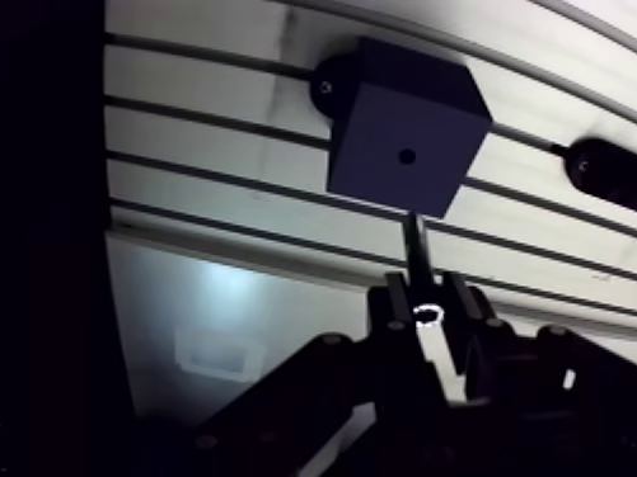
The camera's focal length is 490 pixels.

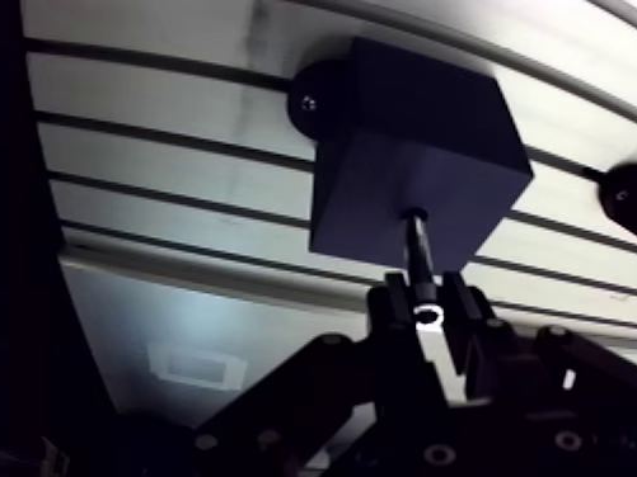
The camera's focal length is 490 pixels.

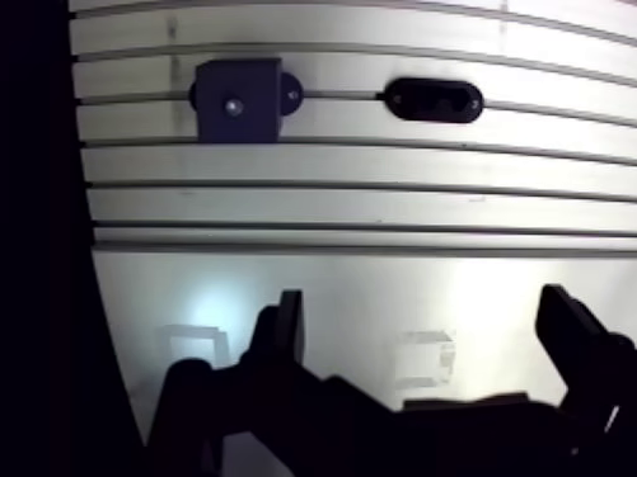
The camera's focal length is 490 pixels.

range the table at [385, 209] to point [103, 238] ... 13 inches
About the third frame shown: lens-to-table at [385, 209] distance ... 21 inches
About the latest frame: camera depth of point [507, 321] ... 24 inches
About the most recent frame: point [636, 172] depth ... 20 inches
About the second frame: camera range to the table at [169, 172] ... 11 inches
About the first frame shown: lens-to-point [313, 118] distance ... 13 inches
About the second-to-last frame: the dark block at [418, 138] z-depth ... 7 inches
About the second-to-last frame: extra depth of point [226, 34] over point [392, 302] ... 2 inches
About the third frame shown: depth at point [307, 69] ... 19 inches
